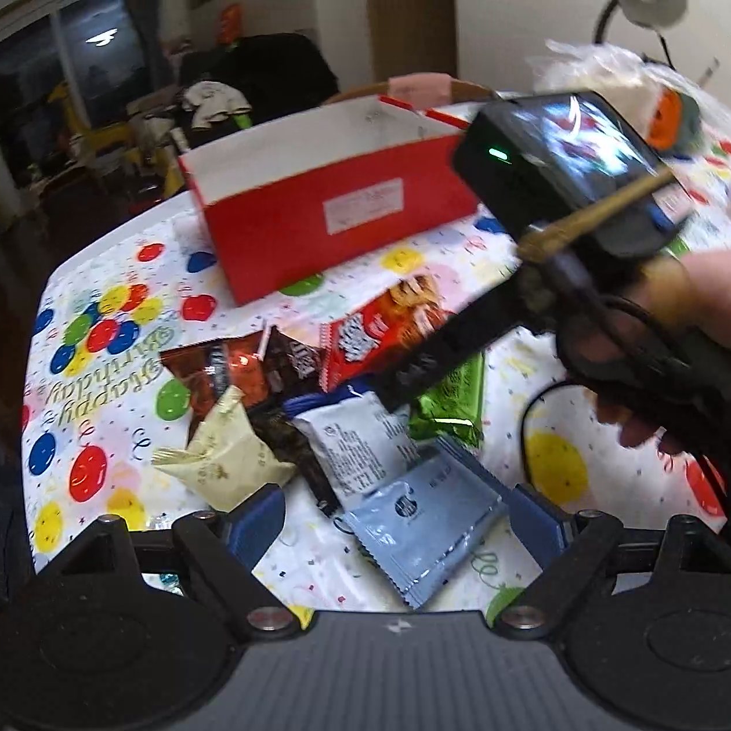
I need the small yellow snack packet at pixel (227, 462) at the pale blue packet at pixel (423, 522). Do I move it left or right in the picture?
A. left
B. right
B.
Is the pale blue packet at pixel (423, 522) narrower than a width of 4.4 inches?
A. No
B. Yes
B.
